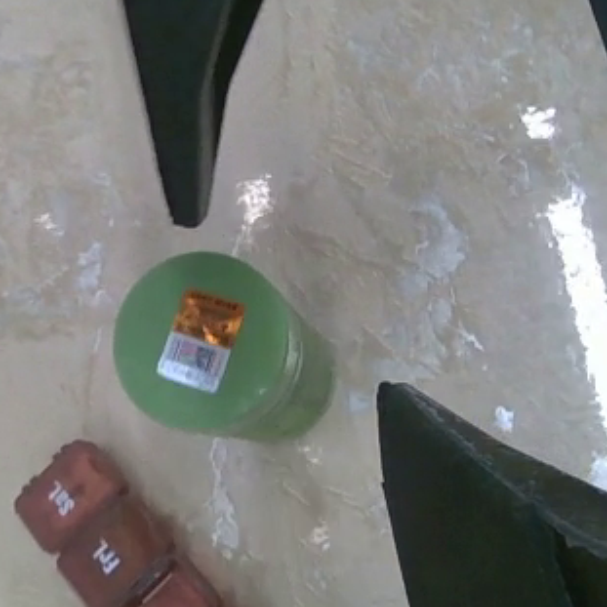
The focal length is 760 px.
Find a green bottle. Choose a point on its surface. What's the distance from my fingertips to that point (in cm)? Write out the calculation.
Where the fingertips would meet: pixel (167, 403), depth: about 14.8 cm
Green bottle: pixel (217, 358), depth: about 20.3 cm
Forward = object depth - fingertip depth = 20.3 - 14.8 = 5.5 cm
Right of the fingertips: about 1.0 cm
Down from the fingertips: about -0.3 cm
Distance = sqrt(forward^2 + right^2 + down^2) = sqrt(5.5^2 + 1.0^2 + (-0.3)^2) = 5.6 cm
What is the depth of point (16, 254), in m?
0.349
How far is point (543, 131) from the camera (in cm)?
29.7
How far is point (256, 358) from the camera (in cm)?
20.0
